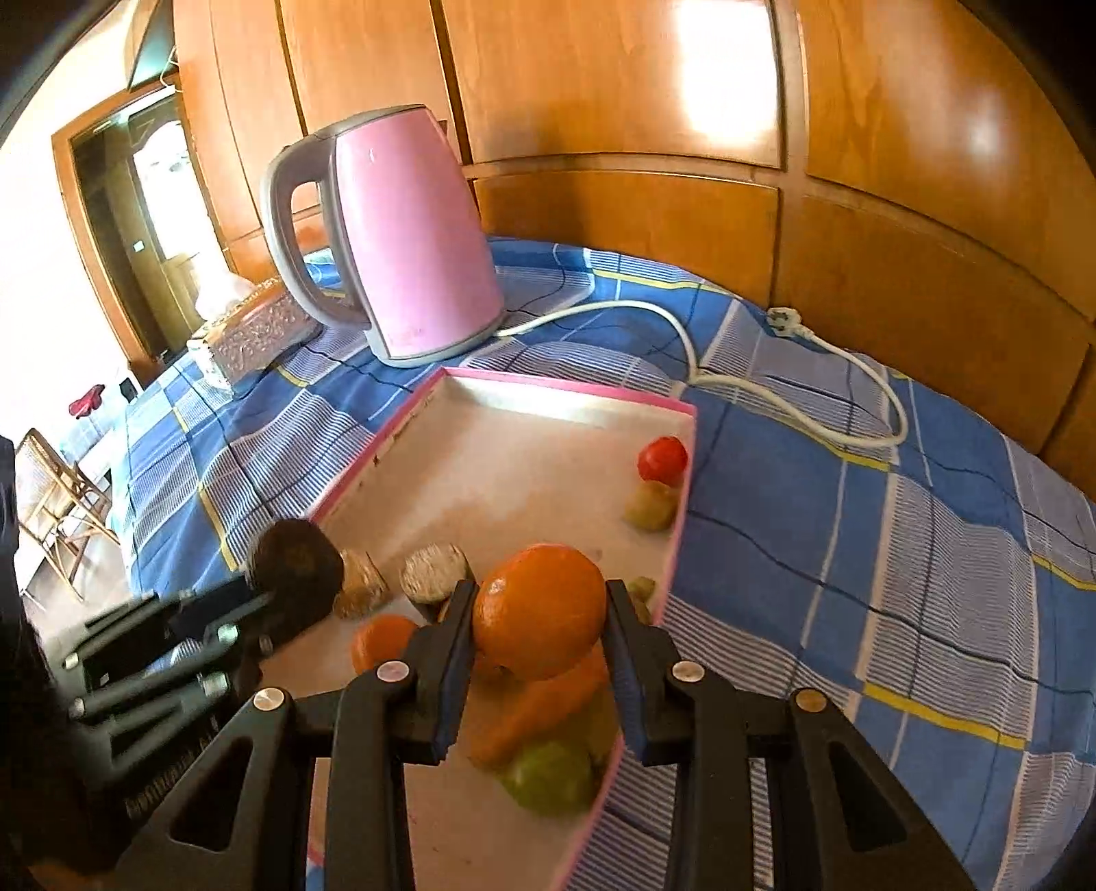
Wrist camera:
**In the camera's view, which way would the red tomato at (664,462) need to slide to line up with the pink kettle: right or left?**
left

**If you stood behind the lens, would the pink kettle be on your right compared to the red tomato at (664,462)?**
no

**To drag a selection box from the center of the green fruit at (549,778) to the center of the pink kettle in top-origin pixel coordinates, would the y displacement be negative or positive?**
negative

